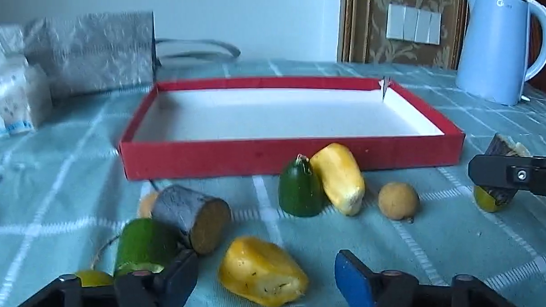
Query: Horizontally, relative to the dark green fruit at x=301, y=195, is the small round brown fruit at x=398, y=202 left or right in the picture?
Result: Right.
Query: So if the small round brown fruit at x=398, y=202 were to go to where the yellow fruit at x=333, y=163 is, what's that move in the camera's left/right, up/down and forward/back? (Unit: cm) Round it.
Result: 4 cm left / 3 cm up / 1 cm forward.
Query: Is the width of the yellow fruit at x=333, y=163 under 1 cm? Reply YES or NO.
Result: NO.
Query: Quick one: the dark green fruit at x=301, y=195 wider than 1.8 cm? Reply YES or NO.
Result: YES.
